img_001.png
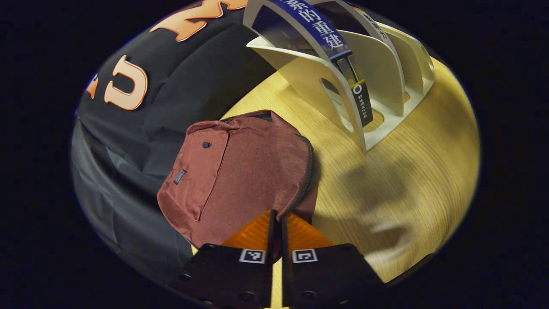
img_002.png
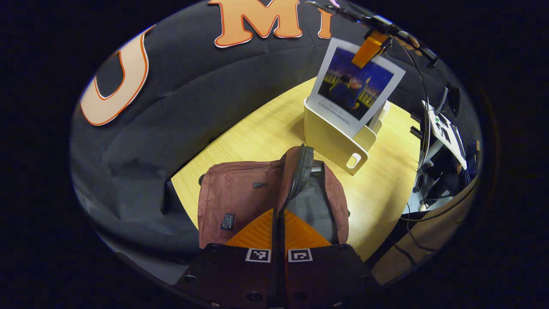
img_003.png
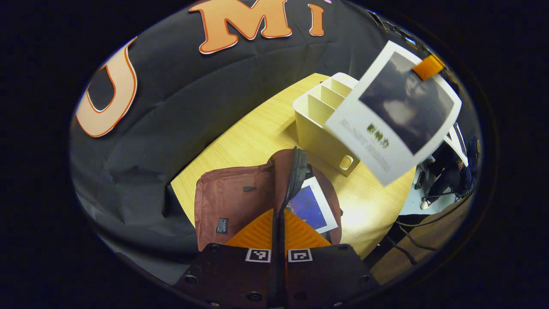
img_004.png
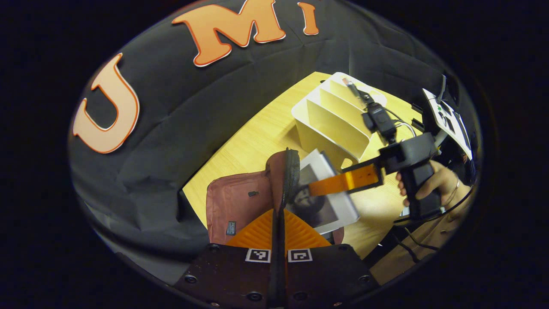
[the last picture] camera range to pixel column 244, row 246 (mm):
75
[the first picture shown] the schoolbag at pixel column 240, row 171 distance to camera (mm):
216
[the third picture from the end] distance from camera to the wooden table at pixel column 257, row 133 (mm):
549
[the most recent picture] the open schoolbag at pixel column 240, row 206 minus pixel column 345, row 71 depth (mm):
-506
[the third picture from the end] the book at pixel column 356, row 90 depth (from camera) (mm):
222
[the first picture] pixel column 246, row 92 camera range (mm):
522
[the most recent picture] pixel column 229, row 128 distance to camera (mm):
555
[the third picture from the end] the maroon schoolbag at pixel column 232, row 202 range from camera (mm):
311
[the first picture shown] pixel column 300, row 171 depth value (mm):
156
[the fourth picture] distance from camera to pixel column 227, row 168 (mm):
547
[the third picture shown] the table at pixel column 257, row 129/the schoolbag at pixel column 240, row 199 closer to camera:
schoolbag
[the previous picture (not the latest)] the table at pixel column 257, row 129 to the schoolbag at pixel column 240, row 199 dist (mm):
350
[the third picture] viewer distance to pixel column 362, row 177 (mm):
390
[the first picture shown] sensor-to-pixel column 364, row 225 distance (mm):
124
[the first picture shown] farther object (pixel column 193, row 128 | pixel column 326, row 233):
pixel column 193, row 128
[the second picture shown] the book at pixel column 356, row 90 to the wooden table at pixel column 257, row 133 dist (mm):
410
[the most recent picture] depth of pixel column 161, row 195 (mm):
398
